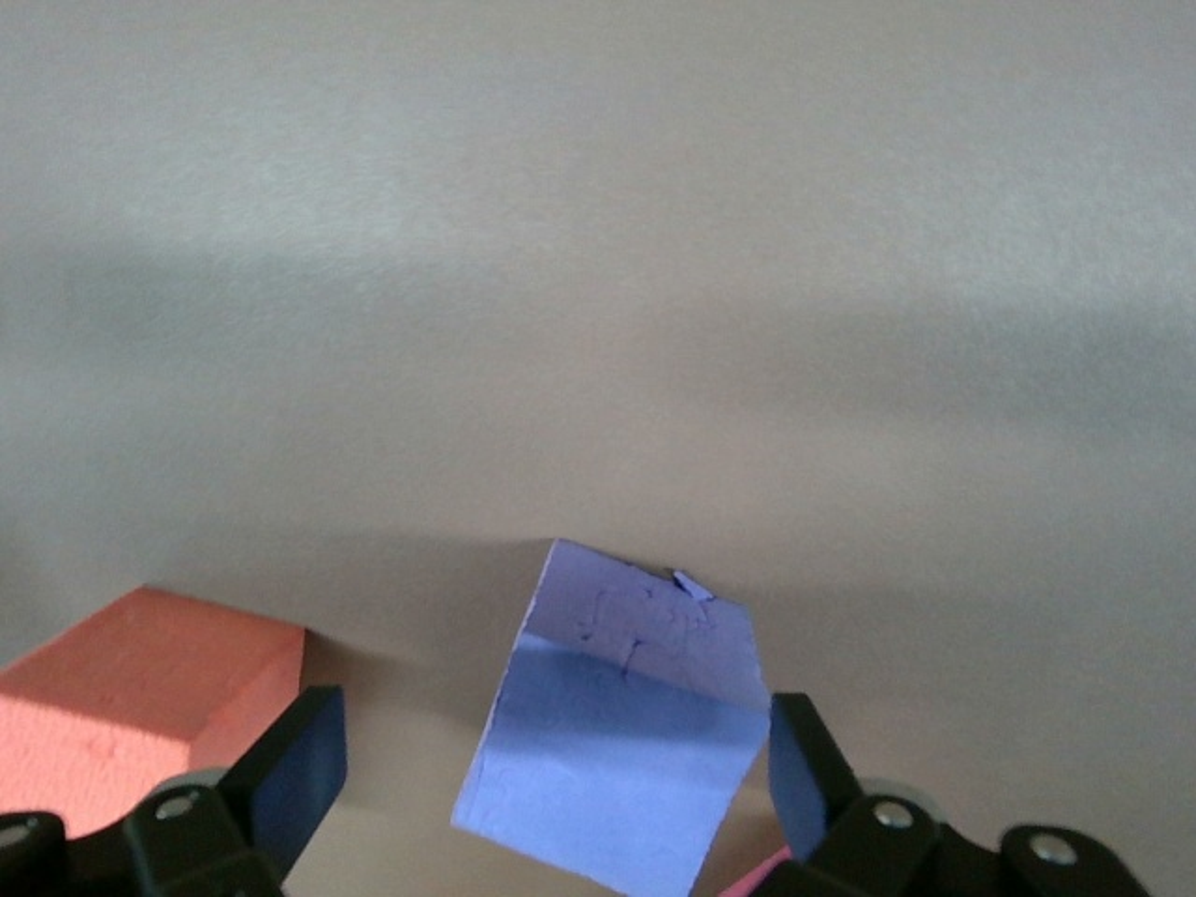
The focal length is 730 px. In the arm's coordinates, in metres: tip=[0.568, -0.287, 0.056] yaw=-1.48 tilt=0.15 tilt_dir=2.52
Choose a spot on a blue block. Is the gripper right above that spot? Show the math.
Blue block: pixel (617, 737)
Going straight down, the gripper lands at: (559, 726)
Gap right in the picture ~ 0.014 m
Gap up in the picture ~ -0.002 m
Picture right, in the arm's axes = (cos(yaw), sin(yaw)) = (cos(-1.48), sin(-1.48)) = (0.091, -0.996)
Picture up, in the arm's axes = (-sin(yaw), cos(yaw)) = (0.996, 0.091)
Move = gap right * picture right + gap up * picture up = 0.014 * (0.091, -0.996) + (-0.002) * (0.996, 0.091) = (-0.001, -0.014) m
Target = tip + move = (0.568, -0.287) + (-0.001, -0.014) = (0.567, -0.301) m
Length of the move = sqrt((-0.001)**2 + (-0.014)**2) = 0.014 m
Lined up (within 0.02 m)? 0.014 < 0.02, so yes
